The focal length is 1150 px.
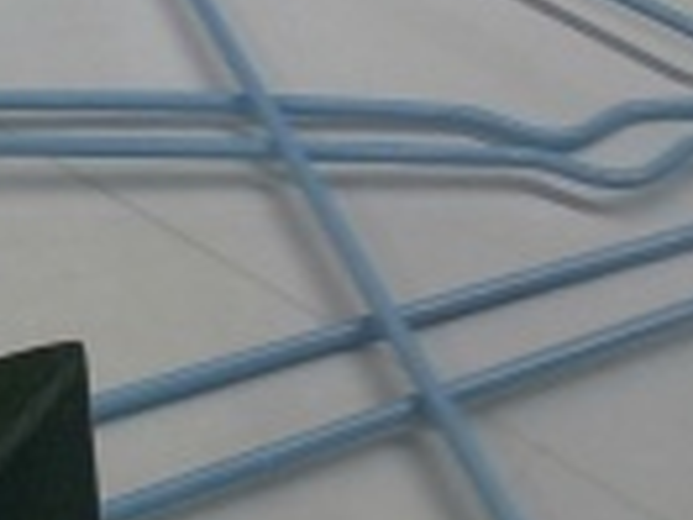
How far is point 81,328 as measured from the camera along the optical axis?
22.9 cm

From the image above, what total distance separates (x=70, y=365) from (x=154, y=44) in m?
0.203

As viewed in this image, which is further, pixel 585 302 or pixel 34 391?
pixel 585 302

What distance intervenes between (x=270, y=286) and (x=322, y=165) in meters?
0.036

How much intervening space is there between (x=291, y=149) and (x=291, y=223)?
0.061 ft

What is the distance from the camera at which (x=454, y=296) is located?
0.227 m

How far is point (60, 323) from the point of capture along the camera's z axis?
231mm

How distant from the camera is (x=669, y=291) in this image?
0.227m

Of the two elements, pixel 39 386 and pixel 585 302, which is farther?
pixel 585 302

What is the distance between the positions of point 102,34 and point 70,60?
1.2cm

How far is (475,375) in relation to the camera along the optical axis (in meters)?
0.213

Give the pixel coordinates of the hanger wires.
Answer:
(433,407)

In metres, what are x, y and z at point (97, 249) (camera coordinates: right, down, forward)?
(-0.052, -0.002, 0.243)

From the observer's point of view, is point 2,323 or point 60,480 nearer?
point 60,480

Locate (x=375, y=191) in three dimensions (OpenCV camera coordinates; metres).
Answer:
(0.007, -0.014, 0.250)

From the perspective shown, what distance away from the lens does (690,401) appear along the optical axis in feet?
0.688

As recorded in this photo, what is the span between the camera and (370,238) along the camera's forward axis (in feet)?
0.793

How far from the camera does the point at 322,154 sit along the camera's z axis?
0.256 metres
